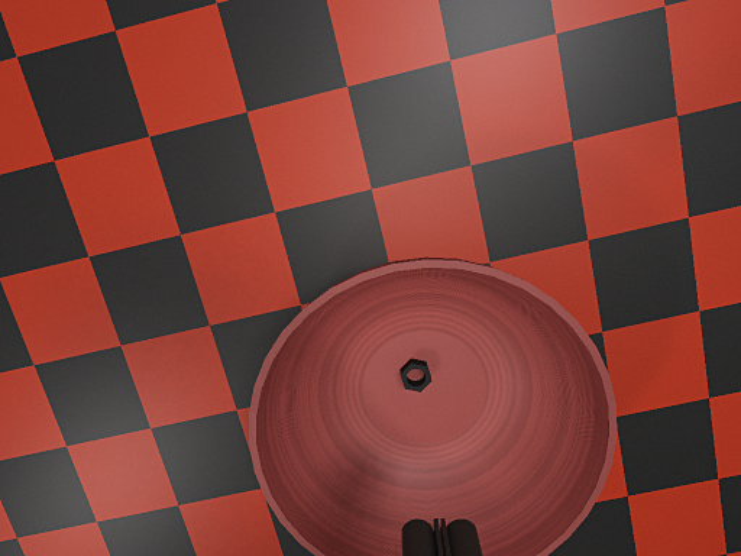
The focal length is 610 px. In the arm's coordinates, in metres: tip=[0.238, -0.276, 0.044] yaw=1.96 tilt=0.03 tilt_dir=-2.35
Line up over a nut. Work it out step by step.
Nut: at (420, 382)
Going straight down, the gripper lands at: (417, 371)
Error right in the picture ≈ 0.002 m
Error up in the picture ≈ -0.004 m
Picture right, in the arm's axes = (cos(yaw), sin(yaw)) = (cos(1.96), sin(1.96)) = (-0.379, 0.925)
Picture up, in the arm's axes = (-sin(yaw), cos(yaw)) = (-0.925, -0.379)
Move = error right · picture right + error up · picture up = 0.002 · (-0.379, 0.925) + (-0.004) · (-0.925, -0.379) = (0.003, 0.003) m
Goal = tip + move = (0.238, -0.276) + (0.003, 0.003) = (0.241, -0.273) m
Length of the move = √(0.003² + 0.003²) = 0.004 m
Lined up already (within 0.02 m)? 0.004 < 0.02, so yes
